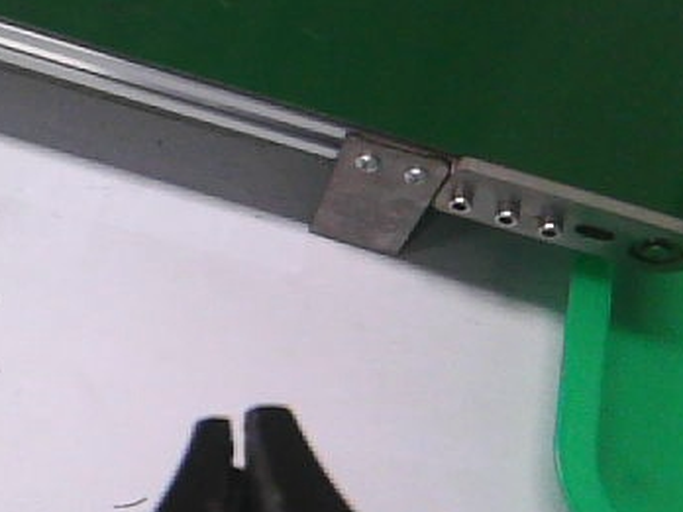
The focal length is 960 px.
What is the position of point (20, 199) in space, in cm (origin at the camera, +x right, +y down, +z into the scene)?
(-11.5, -2.0, 33.6)

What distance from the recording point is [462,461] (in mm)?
334

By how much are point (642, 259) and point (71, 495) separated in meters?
0.194

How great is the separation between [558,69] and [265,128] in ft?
0.317

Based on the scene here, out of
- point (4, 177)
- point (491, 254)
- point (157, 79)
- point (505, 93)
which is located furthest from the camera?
point (491, 254)

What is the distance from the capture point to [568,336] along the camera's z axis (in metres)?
0.330

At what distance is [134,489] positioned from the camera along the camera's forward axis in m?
0.306

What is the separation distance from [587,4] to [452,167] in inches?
3.22

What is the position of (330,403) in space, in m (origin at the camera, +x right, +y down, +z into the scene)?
(-0.004, 0.050, 0.332)

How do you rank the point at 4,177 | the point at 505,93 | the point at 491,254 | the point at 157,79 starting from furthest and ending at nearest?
1. the point at 491,254
2. the point at 4,177
3. the point at 505,93
4. the point at 157,79

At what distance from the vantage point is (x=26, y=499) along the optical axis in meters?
0.297

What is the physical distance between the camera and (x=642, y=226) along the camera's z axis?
0.994 feet

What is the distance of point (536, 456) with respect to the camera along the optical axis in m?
0.341

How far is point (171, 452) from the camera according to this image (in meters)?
0.313

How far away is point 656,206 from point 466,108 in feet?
0.208

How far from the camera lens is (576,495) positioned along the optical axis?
310mm

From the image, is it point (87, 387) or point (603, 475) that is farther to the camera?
point (603, 475)

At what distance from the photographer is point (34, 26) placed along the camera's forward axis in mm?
286

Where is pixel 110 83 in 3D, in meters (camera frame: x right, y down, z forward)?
(-0.072, -0.054, 0.296)

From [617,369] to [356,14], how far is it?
15.6 centimetres

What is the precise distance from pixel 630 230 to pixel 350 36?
105mm

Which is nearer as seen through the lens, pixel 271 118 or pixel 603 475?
pixel 271 118
